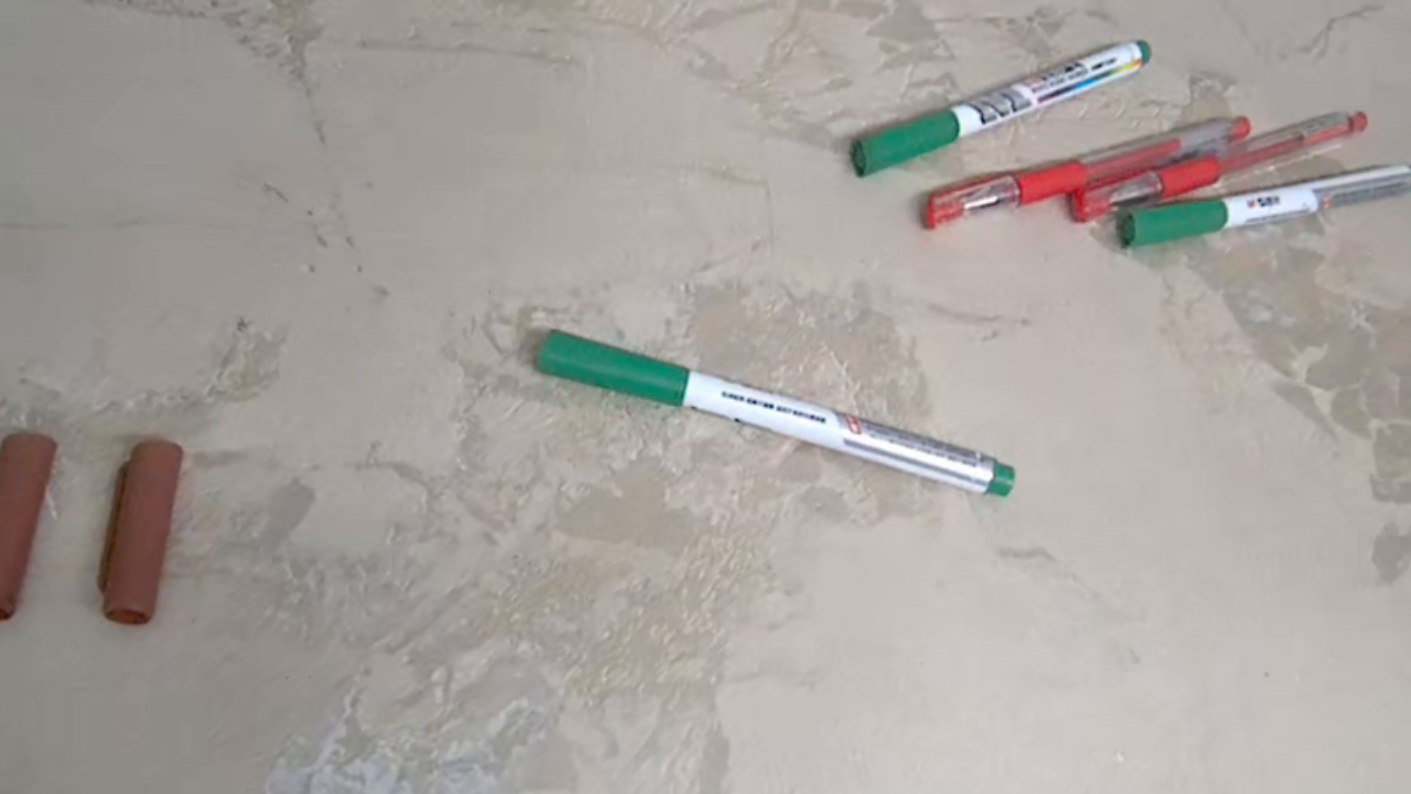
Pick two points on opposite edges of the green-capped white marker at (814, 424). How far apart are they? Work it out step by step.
True span: about 14.0 cm
Endpoints: (541, 349), (1014, 480)
Span in the image = sqrt((1014 - 541)^2 + (480 - 349)^2) = 491 px
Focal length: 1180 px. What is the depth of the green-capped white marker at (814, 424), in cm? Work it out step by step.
Distance = focal length * true span / span in the image = 1180 * 14.0 / 491 = 33.6 cm
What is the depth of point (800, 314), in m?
0.368
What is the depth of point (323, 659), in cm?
28.9
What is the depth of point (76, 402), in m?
0.302
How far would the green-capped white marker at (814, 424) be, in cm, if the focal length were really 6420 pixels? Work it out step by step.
Distance = focal length * true span / span in the image = 6420 * 14.0 / 491 = 183.1 cm
